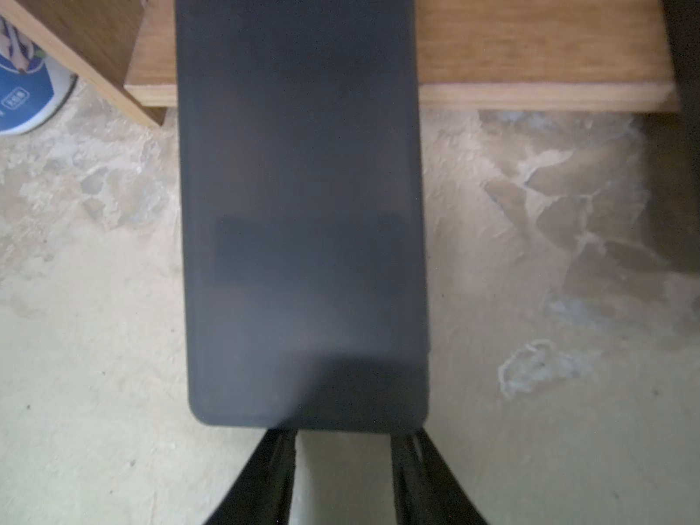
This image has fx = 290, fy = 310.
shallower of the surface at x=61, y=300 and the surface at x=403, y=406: the surface at x=403, y=406
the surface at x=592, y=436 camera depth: 0.094 metres
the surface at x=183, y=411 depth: 0.112 metres
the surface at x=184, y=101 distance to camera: 0.091 metres
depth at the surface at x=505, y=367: 0.101 metres
